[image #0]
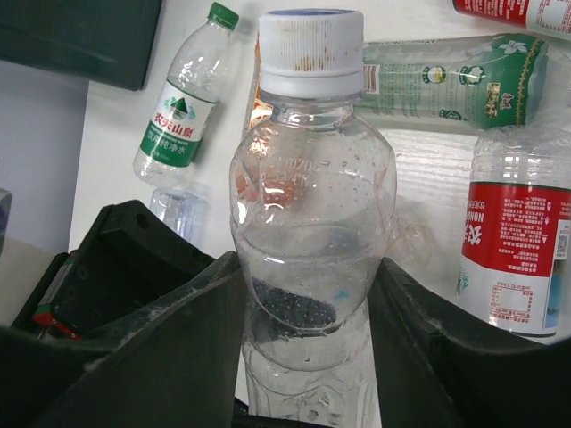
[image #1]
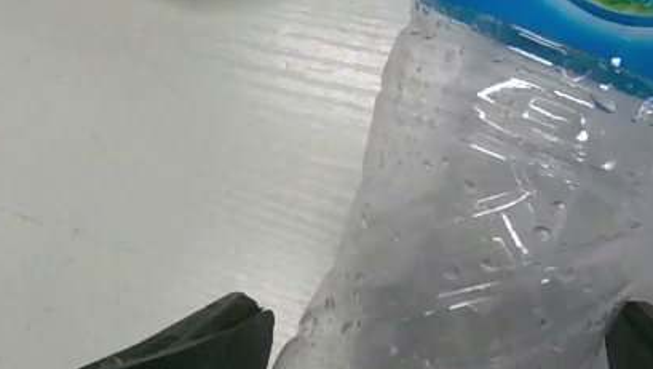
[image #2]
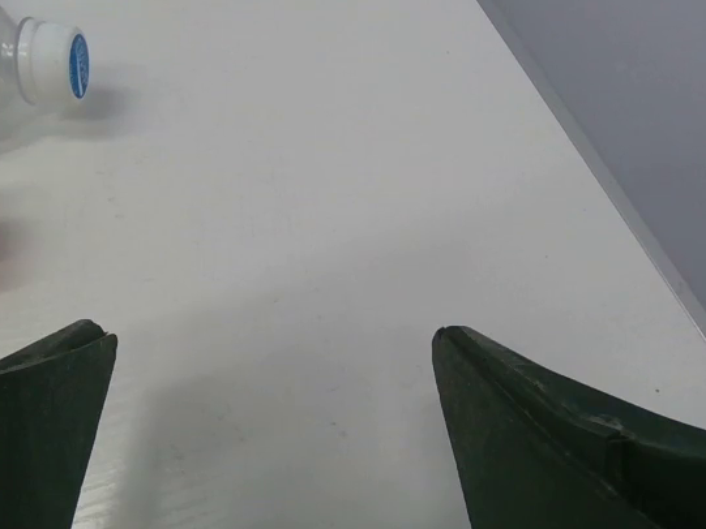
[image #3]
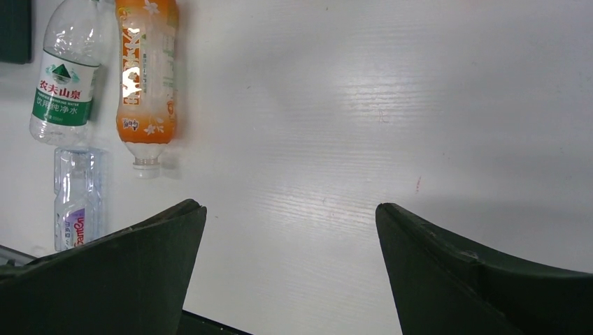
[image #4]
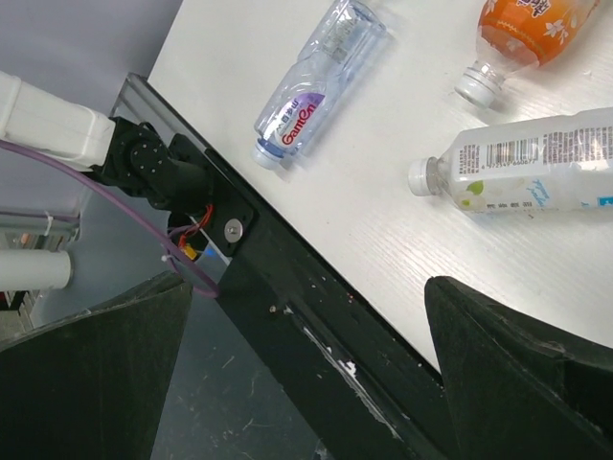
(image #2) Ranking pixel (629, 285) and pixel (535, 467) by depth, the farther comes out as pixel (629, 285).
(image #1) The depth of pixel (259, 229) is 188 millimetres.
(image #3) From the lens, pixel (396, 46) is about 275 millimetres away.
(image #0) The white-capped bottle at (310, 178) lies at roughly 107 millimetres from the camera.
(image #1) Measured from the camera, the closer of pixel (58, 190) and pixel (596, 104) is pixel (596, 104).
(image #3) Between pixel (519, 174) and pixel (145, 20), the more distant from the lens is pixel (145, 20).
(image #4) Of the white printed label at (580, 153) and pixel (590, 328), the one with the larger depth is pixel (590, 328).
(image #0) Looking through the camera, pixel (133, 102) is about 615 millimetres away.
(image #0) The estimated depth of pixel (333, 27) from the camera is 97 millimetres.
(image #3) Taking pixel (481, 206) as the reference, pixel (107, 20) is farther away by 158 millimetres.
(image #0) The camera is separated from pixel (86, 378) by 49 millimetres.
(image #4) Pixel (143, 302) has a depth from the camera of 110 millimetres.
